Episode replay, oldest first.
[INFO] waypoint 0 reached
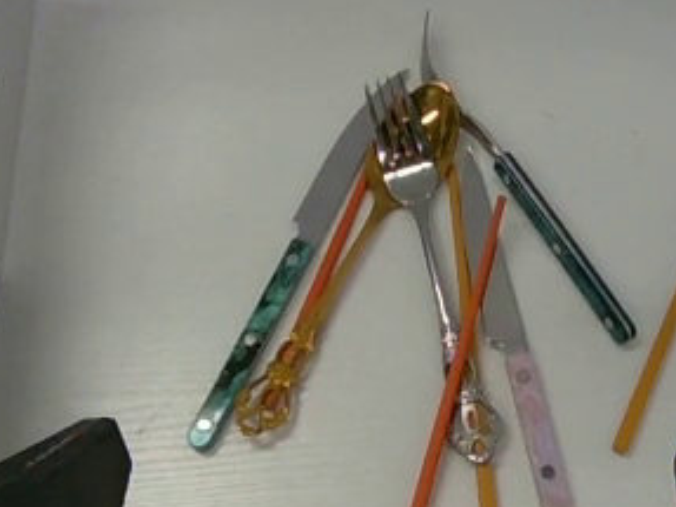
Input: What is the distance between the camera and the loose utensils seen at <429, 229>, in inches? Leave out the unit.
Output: 18.3
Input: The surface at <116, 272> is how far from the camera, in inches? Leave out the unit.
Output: 18.7
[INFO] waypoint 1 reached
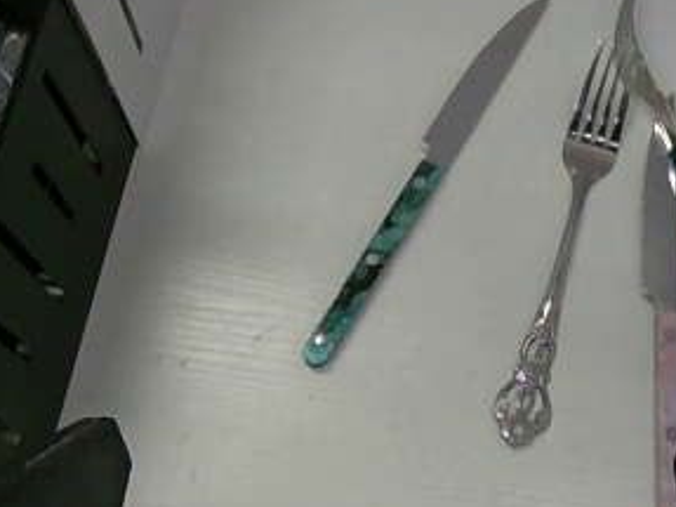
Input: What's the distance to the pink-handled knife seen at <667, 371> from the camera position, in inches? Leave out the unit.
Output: 16.2
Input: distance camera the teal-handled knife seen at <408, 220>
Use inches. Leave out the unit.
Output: 17.4
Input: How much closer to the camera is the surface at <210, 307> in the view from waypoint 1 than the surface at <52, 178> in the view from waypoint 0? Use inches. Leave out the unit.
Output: 2.8
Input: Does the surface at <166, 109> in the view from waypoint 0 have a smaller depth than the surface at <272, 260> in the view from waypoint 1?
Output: no
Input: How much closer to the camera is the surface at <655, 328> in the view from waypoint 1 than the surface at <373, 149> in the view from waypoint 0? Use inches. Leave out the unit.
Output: 2.7
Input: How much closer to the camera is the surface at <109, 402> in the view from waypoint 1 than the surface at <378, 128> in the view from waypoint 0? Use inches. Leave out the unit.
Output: 2.8
